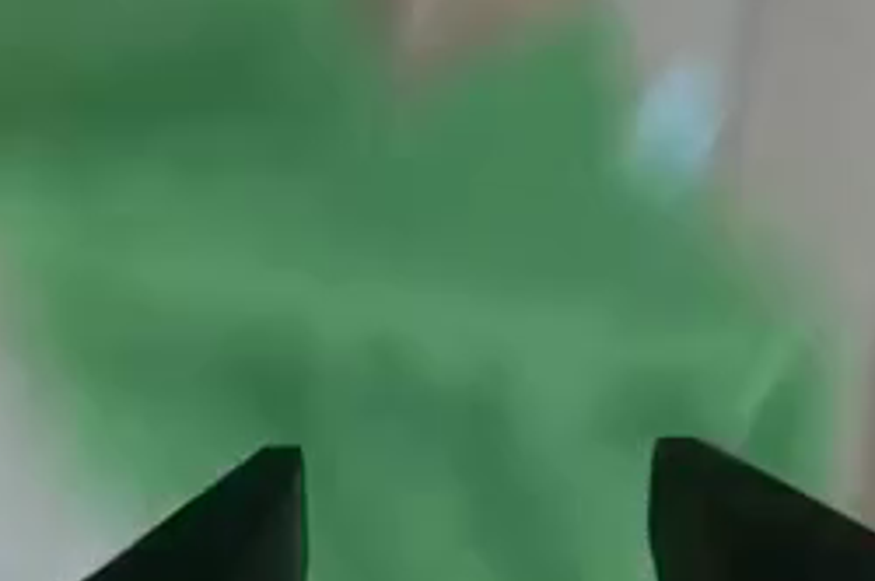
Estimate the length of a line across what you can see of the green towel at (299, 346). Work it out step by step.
True span ≈ 16.8 cm
Edges: (106, 489), (621, 109)
Span in the image = √((621 - 106)² + (489 - 109)²) = 640 px
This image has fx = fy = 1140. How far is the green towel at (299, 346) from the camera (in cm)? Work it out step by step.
Depth = focal length × true span / span in the image = 1140 × 16.8 / 640 = 29.9 cm
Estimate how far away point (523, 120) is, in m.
0.302
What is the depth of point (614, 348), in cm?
29.1
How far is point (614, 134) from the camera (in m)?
0.300
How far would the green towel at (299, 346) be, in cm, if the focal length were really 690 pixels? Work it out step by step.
Depth = focal length × true span / span in the image = 690 × 16.8 / 640 = 18.1 cm
